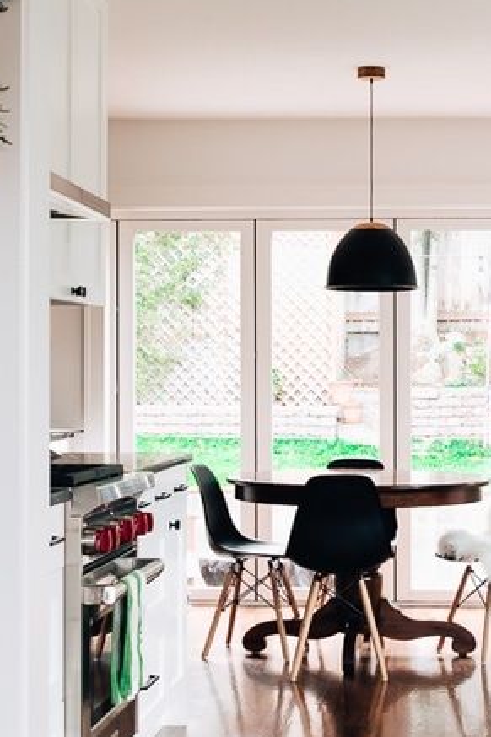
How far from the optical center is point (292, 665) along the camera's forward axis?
5.86m

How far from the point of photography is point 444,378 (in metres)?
7.36

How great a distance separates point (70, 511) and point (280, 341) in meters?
4.06

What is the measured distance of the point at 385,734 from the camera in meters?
4.76

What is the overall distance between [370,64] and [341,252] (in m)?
0.82

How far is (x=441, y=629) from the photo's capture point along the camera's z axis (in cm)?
608

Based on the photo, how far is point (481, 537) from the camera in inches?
243

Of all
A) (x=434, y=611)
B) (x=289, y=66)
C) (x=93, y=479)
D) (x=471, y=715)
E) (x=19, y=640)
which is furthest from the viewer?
(x=434, y=611)

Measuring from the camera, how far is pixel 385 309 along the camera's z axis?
7412 mm

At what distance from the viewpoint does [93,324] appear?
23.8 feet

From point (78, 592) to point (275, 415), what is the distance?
4.00 m

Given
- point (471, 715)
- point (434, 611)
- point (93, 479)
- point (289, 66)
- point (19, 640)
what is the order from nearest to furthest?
point (19, 640) < point (93, 479) < point (471, 715) < point (289, 66) < point (434, 611)

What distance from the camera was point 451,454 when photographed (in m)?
7.34

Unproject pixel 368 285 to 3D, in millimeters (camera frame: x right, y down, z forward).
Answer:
(527, -354, 5881)

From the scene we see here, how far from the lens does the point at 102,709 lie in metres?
3.76

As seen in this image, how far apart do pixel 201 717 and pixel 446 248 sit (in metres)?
3.26

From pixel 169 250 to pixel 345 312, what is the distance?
101cm

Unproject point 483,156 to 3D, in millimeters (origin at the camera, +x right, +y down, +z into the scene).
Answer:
(1251, -1119, 7199)

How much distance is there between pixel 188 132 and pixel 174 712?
3.40 m

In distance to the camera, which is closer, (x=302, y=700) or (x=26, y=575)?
(x=26, y=575)

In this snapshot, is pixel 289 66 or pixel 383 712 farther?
pixel 289 66

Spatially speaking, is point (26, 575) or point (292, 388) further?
point (292, 388)

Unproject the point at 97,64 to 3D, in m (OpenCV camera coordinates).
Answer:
(-0.53, -1.09, 5.00)
